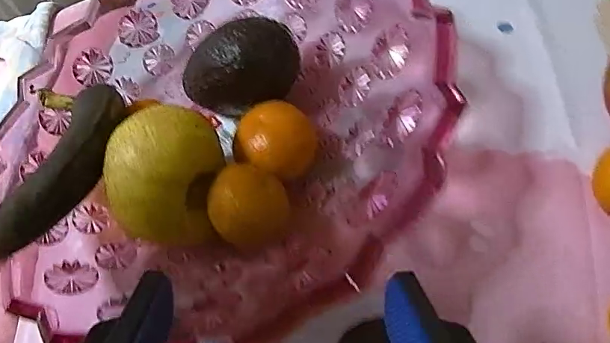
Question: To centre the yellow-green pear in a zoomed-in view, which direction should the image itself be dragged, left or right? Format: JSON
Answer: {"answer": "right"}

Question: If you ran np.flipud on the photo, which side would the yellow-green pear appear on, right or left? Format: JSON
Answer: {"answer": "left"}

